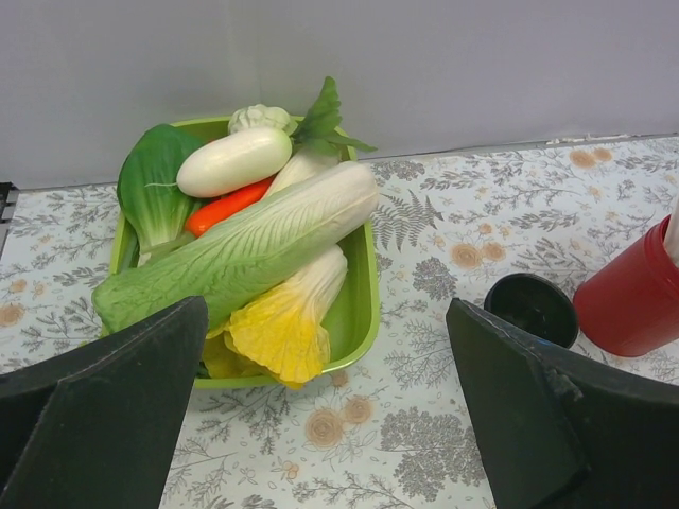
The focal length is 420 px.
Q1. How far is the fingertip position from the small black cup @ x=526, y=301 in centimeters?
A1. 37.4 cm, roughly.

